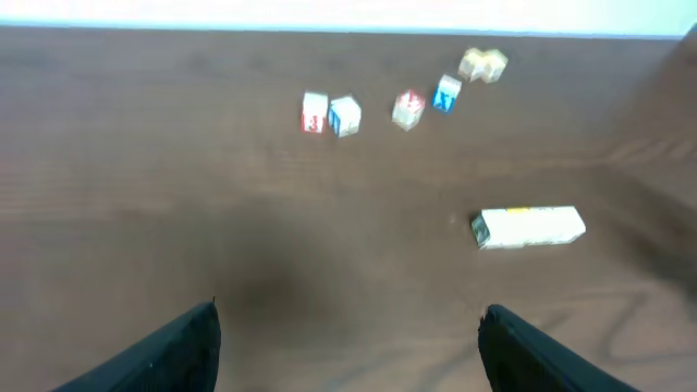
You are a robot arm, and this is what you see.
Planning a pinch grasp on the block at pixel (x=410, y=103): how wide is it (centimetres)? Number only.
4.0

